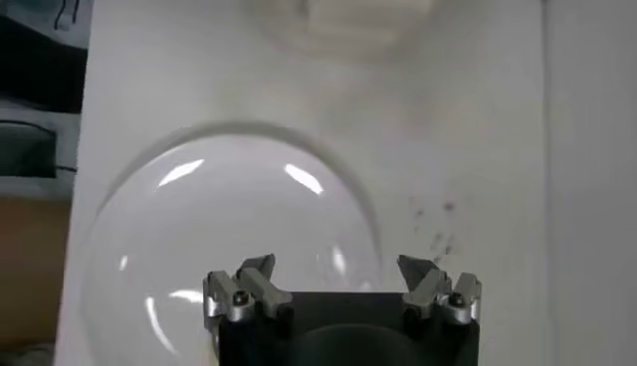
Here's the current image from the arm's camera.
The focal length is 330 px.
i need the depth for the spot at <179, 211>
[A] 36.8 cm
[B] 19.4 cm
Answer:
A
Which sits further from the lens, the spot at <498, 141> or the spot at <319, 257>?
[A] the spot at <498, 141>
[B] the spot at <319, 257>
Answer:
A
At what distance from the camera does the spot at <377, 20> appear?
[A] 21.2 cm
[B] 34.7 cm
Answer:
B
